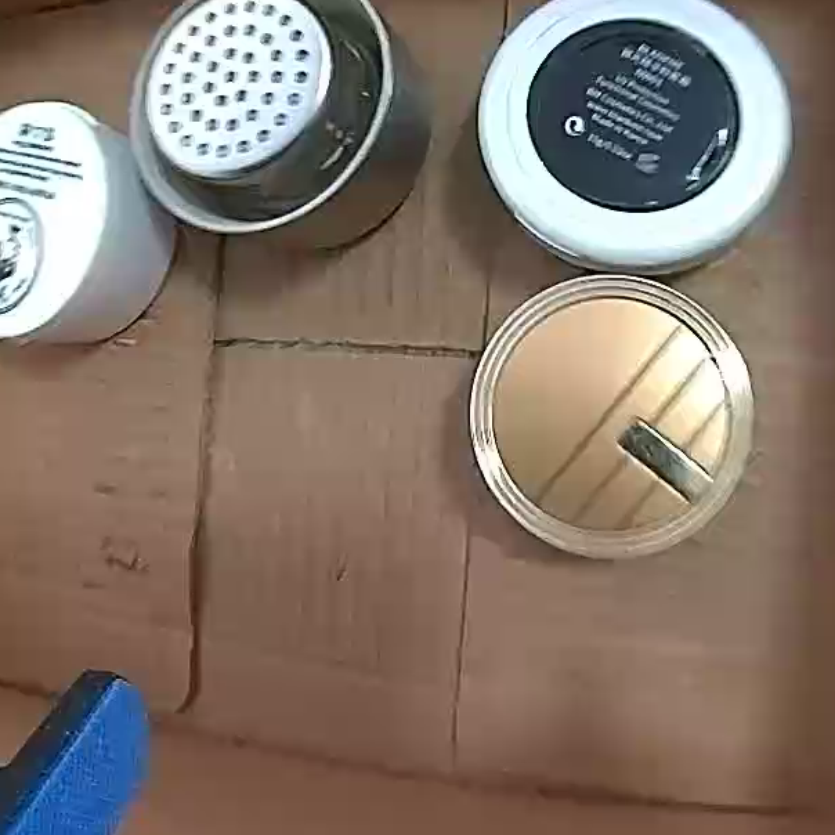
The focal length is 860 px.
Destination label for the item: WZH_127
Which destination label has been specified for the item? WZH_127
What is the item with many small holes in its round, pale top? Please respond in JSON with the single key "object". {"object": "metallic cylindrical container with a perforated top"}
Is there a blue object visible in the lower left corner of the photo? Yes, a blue object is visible in the lower left corner.
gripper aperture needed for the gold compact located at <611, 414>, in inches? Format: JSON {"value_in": 2.5}
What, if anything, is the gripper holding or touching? Nothing visible.
